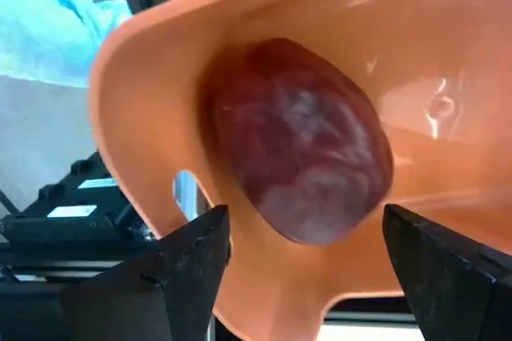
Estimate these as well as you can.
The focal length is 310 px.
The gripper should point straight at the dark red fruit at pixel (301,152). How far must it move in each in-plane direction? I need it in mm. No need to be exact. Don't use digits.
Left: two millimetres / up: twenty millimetres.

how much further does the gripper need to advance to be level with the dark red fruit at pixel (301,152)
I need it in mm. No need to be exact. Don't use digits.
Nineteen millimetres.

